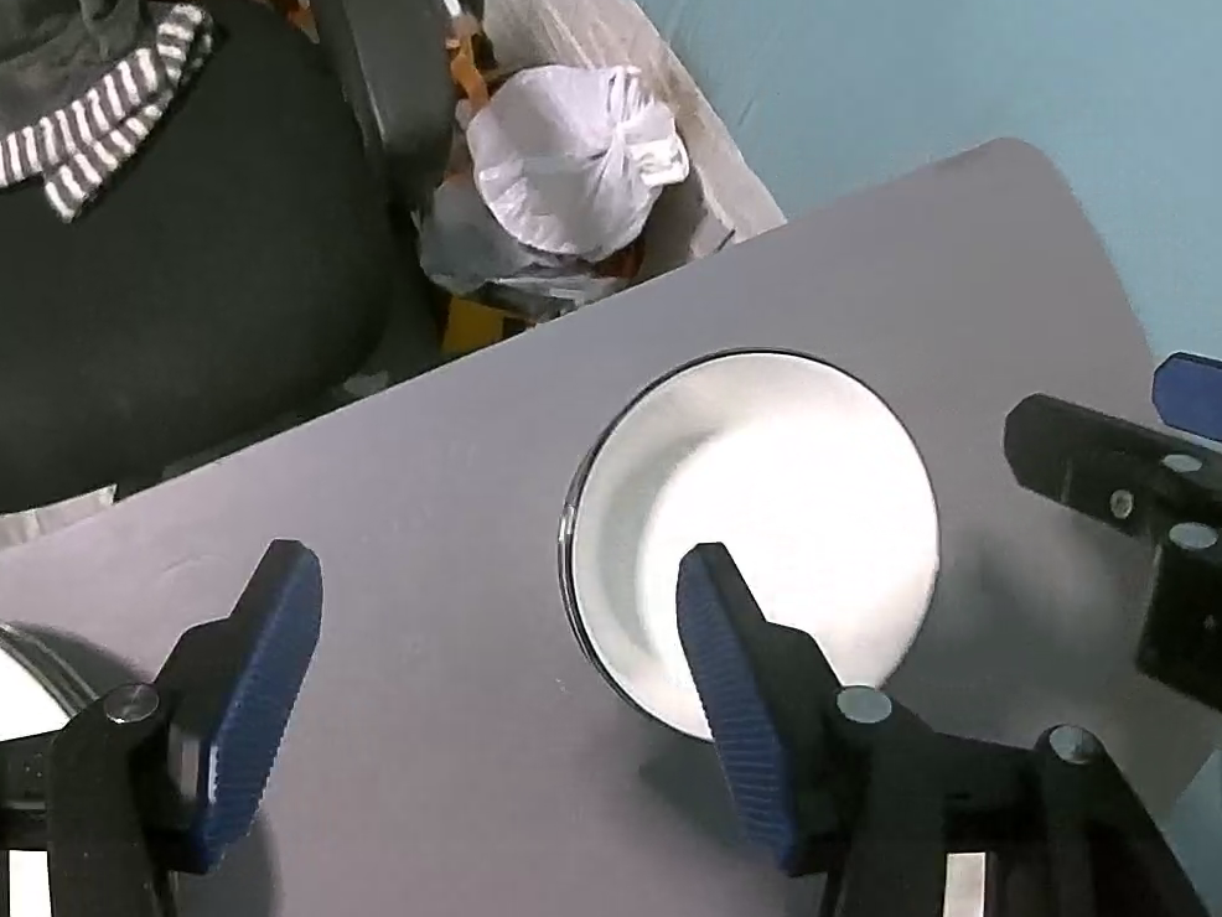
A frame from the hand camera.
Measure the width of the white bag at (576,151) from the image. Measure in centimetres. A rough figure will do. 18 cm.
please estimate depth for the white bag at (576,151)
Measure in centimetres. A rough figure will do. 68 cm.
